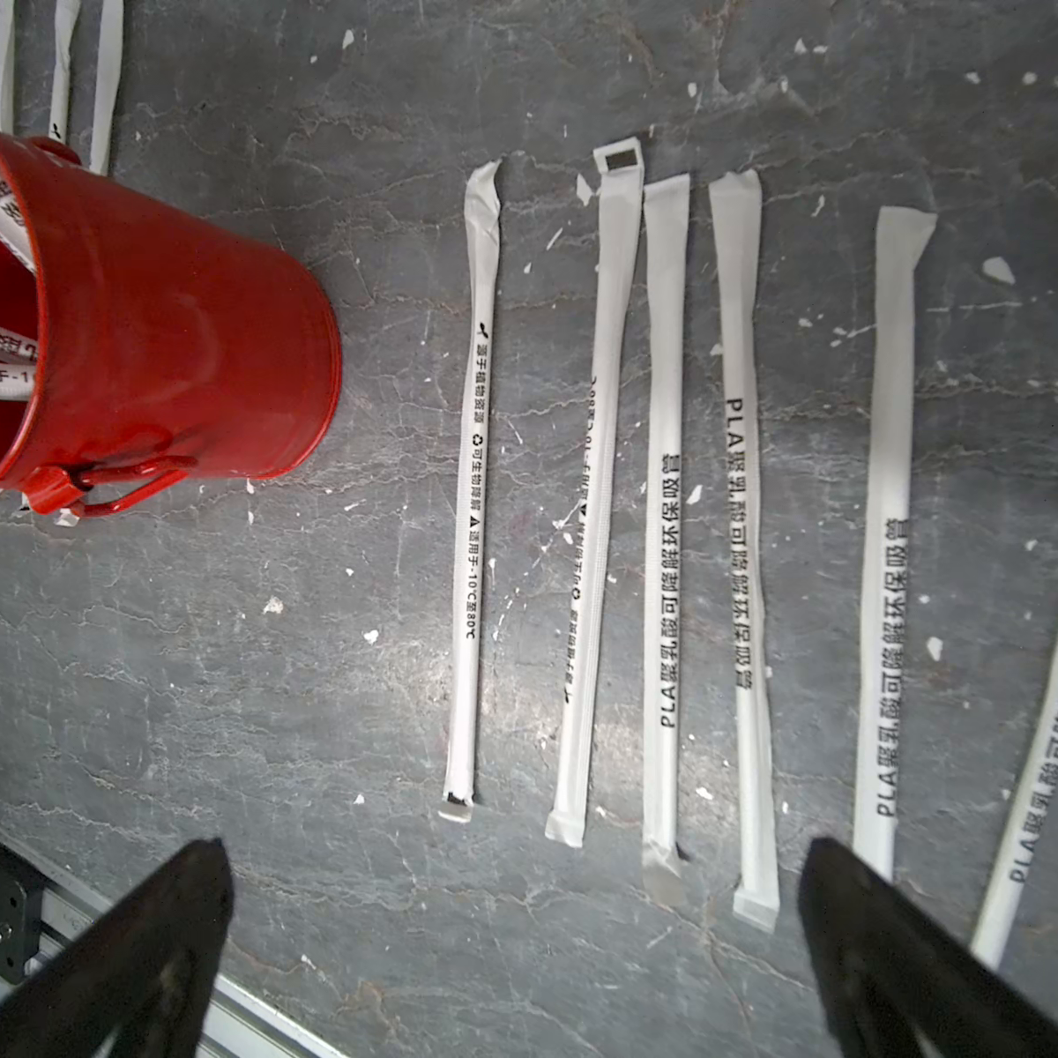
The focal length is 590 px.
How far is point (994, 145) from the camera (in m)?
0.167
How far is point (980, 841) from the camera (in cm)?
18.7
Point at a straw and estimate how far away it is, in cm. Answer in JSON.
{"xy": [17, 346], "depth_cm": 17.7}
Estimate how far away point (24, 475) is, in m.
0.155
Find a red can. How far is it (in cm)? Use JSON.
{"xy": [181, 321], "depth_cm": 17.4}
